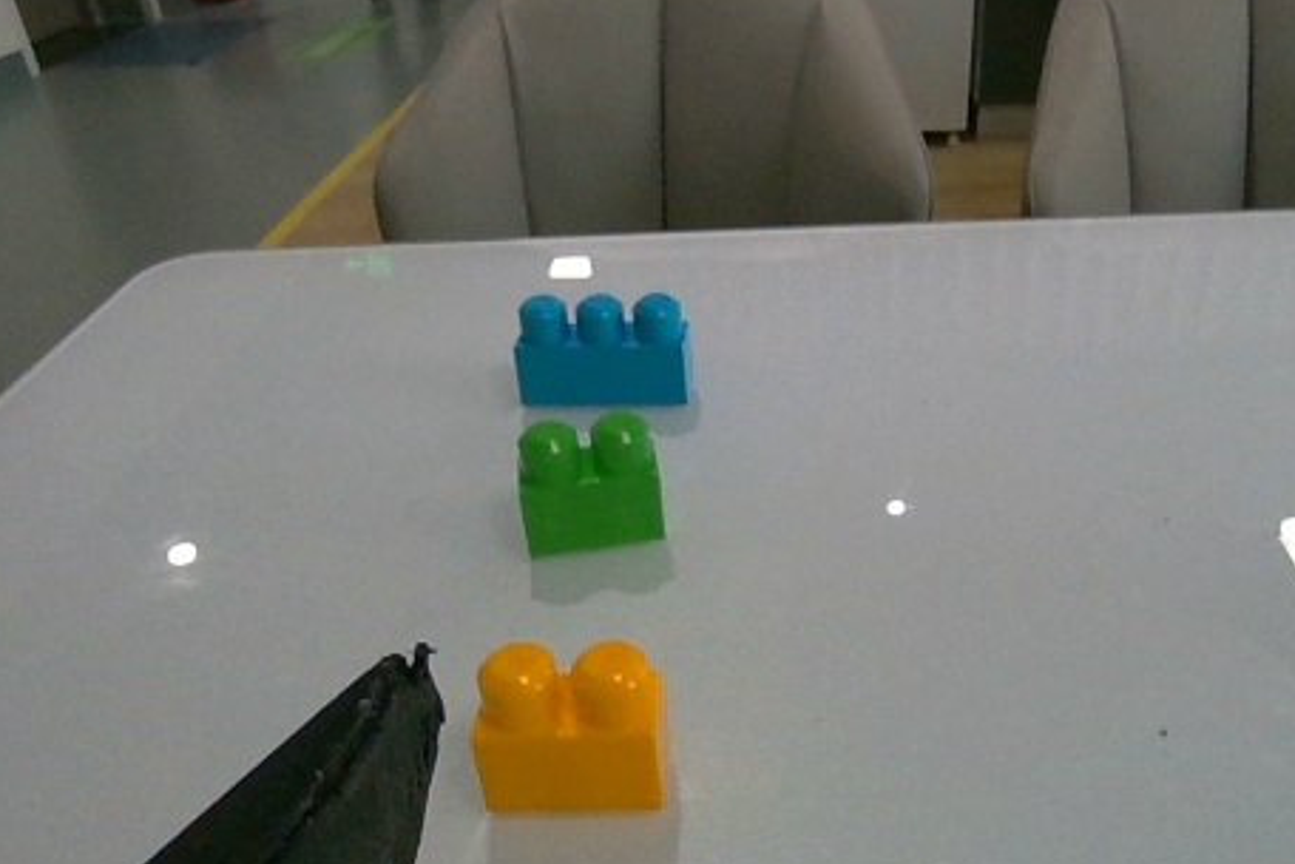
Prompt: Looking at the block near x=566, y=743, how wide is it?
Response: 6.4 cm

